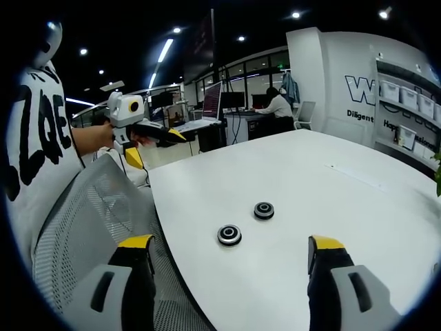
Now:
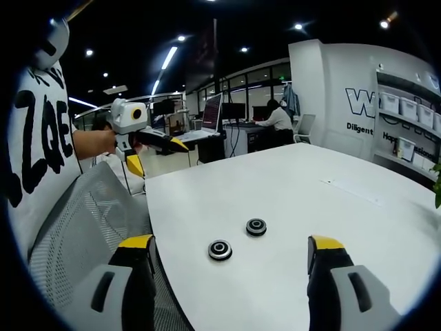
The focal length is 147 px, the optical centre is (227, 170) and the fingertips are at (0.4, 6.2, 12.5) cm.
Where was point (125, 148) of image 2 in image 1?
[123, 141]
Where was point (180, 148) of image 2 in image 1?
[178, 139]
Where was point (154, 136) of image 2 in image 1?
[152, 128]
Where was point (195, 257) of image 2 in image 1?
[204, 243]
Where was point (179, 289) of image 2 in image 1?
[189, 277]
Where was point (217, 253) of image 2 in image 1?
[226, 238]
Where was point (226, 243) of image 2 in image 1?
[235, 227]
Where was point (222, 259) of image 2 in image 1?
[232, 244]
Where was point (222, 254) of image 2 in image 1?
[231, 238]
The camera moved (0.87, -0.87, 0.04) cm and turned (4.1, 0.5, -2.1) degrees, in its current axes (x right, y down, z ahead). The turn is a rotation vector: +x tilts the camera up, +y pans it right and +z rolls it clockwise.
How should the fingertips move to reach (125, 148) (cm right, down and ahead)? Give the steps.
In image 1: (123, 141)
Lens distortion: too large to triangulate
Estimated depth ≈ 23.0 cm
Right of the camera ≈ -19.6 cm
Down from the camera ≈ -4.2 cm
From the fingertips = (right, down, depth) - fingertips = (-19.6, -4.2, 23.0) - (0.4, 6.2, 12.5) = (-20.0, -10.4, 10.5) cm
Between the fingers? no
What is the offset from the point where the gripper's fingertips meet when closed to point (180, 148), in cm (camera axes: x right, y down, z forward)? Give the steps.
In image 1: (178, 139)
Lens distortion: small
With the camera's turn undone = (178, 139) rotated by (-4.1, -0.5, 2.1) degrees = (178, 148)
Shift in x = 178 - 180 = -2 px, too small to triangulate
Estimated depth ≈ 29.4 cm
Right of the camera ≈ -9.8 cm
Down from the camera ≈ -4.5 cm
From the fingertips = (right, down, depth) - fingertips = (-9.8, -4.5, 29.4) - (0.4, 6.2, 12.5) = (-10.2, -10.7, 16.9) cm
Between the fingers? no
